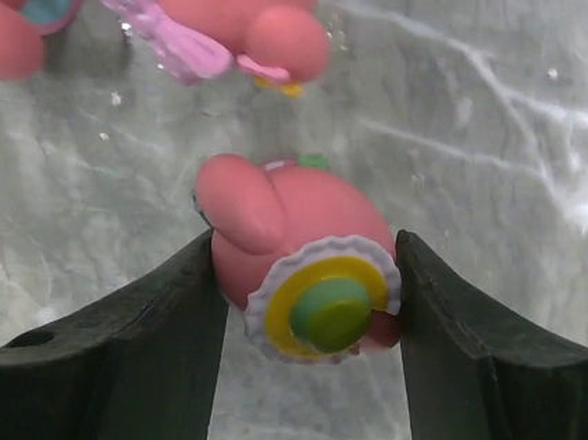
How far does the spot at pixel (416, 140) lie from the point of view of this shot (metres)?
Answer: About 0.159 metres.
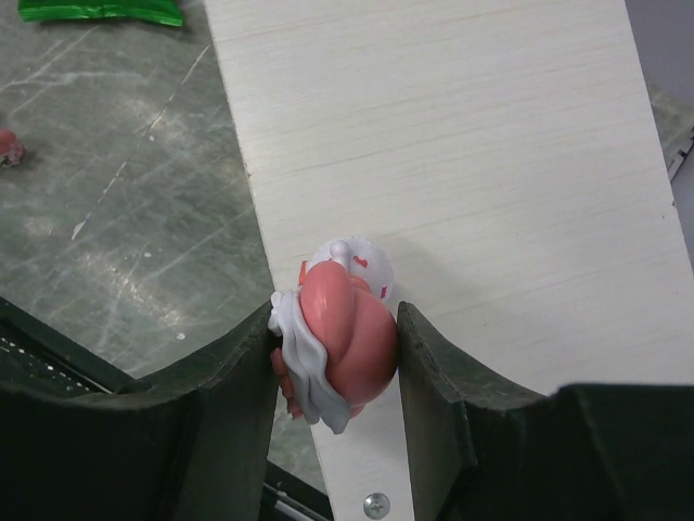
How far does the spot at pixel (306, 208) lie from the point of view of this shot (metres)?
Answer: About 0.191 metres.
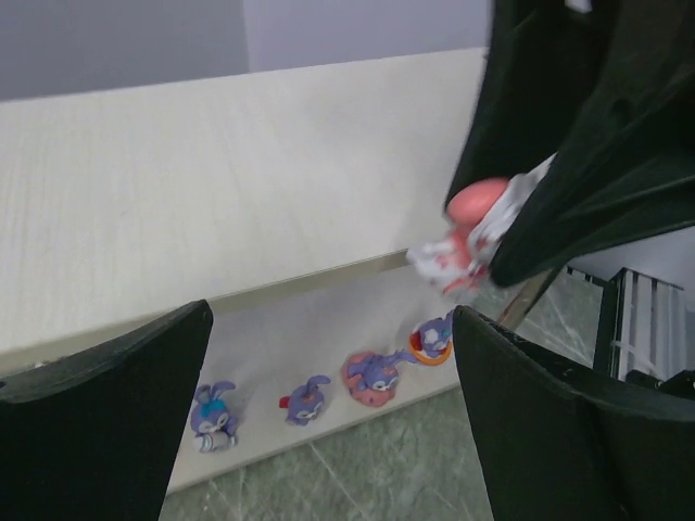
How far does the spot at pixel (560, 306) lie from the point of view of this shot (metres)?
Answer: About 0.642 metres.
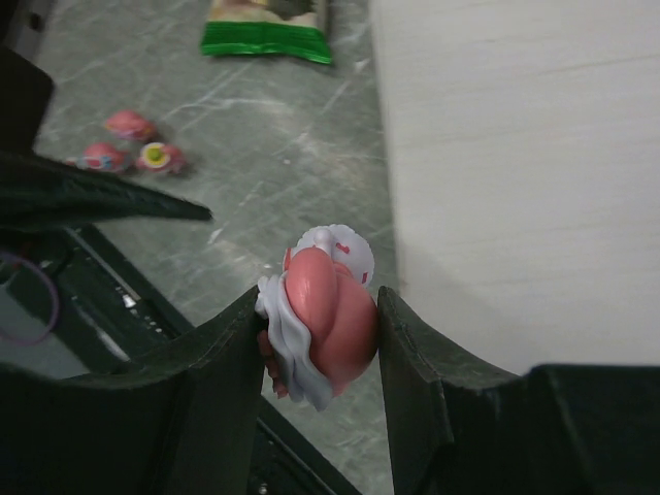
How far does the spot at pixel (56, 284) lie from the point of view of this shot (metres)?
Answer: About 0.591 metres.
